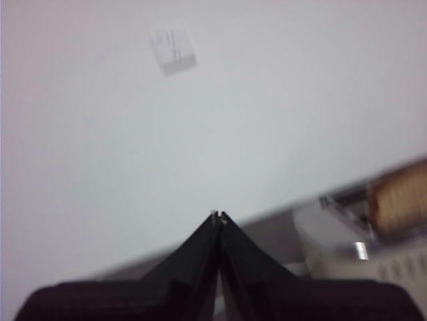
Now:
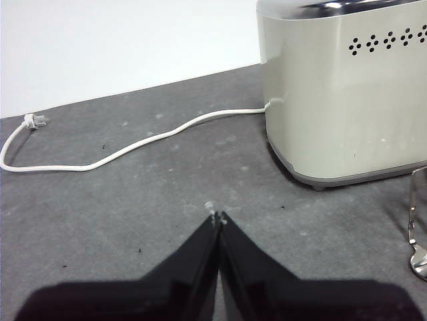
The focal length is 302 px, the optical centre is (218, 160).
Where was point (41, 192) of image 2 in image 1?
out of view
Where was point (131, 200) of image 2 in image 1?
out of view
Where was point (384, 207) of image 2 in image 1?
out of view
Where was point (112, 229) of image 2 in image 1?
out of view
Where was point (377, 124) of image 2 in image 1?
out of view
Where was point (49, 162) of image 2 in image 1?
out of view
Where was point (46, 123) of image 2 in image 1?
hidden
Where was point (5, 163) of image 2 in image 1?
out of view
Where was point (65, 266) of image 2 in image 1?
out of view
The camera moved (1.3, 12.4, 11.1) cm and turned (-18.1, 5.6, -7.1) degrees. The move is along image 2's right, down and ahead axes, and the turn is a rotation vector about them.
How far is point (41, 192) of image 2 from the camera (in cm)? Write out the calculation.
In image 1: out of view, so can't triangulate
Depth by eye ≈ 40.9 cm
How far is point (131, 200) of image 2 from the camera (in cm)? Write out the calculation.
In image 1: out of view, so can't triangulate
Depth by eye ≈ 35.9 cm
